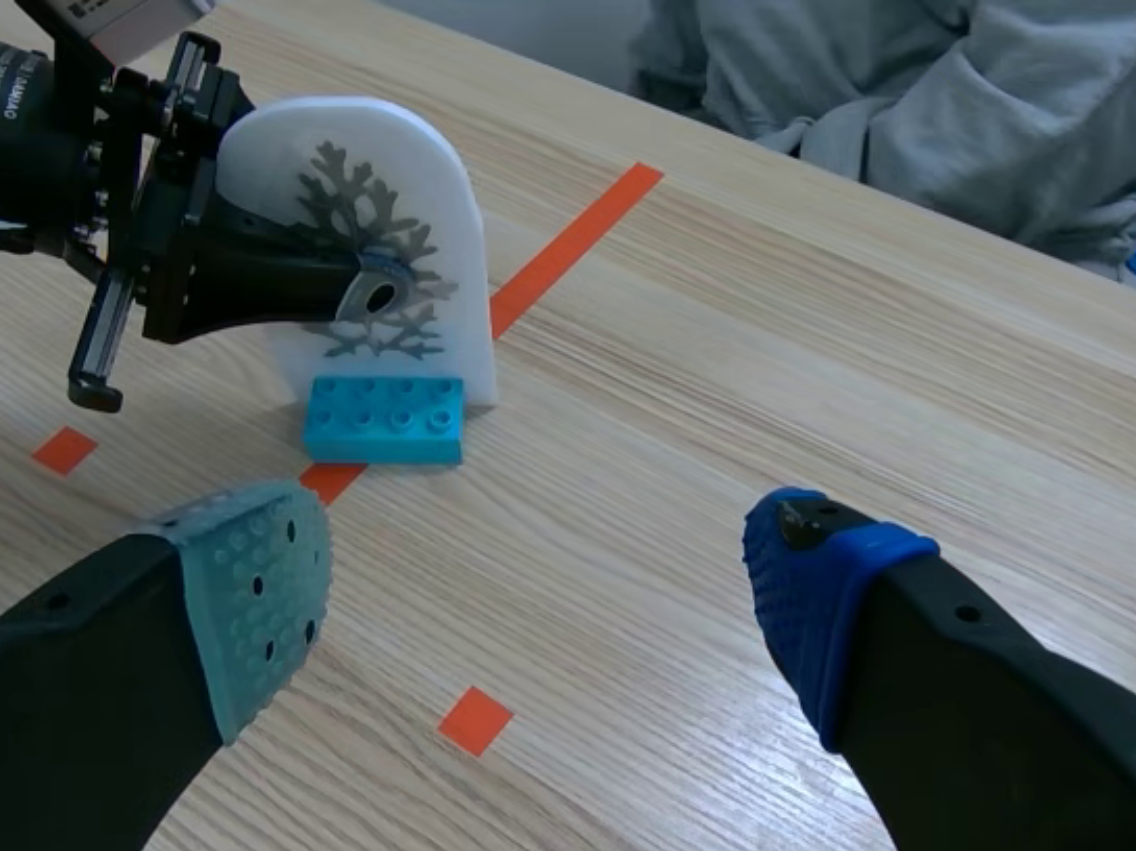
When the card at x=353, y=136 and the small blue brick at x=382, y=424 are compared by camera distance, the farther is the small blue brick.
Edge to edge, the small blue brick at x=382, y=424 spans 4 centimetres.
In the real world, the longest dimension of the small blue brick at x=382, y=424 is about 7 centimetres.
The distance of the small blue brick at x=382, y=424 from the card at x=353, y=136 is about 12 centimetres.
